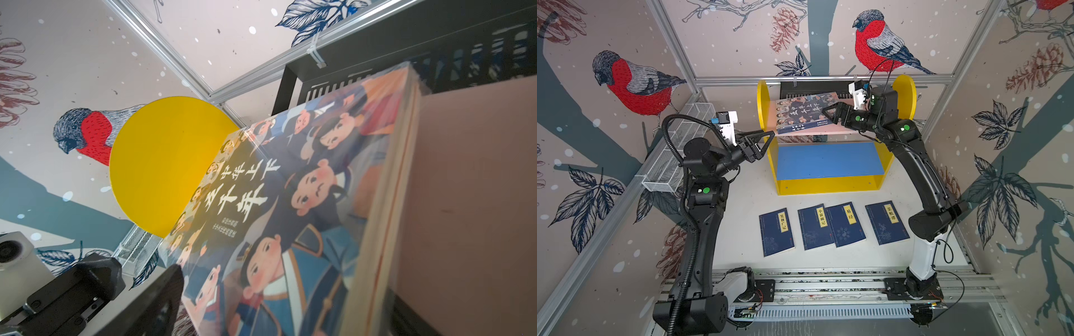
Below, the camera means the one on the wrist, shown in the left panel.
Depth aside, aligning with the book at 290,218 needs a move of 0.6 inches to the right and 0.6 inches up.
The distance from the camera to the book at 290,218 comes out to 4.2 inches.
